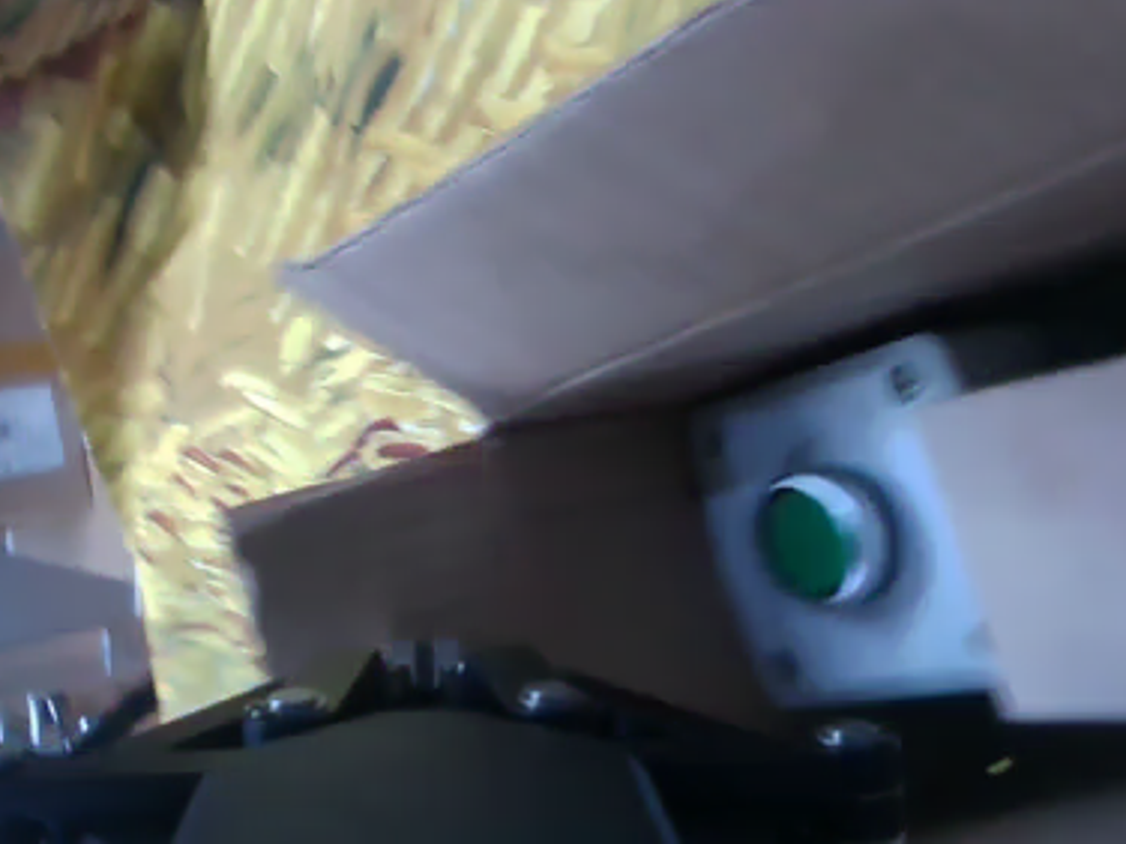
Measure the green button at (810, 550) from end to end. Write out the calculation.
Physical span ≈ 2.2 cm
Opposite edges: (762, 518), (849, 576)
Apparent span = √((849 - 762)² + (576 - 518)²) = 105 px
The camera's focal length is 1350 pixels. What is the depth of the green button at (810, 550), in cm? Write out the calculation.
Distance from the camera = focal length × physical span / apparent span = 1350 × 2.2 / 105 = 28.3 cm
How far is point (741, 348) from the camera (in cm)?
25.9
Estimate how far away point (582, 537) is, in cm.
28.8
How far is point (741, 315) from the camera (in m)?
0.227
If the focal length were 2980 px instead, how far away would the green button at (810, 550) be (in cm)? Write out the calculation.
Distance from the camera = focal length × physical span / apparent span = 2980 × 2.2 / 105 = 62.4 cm
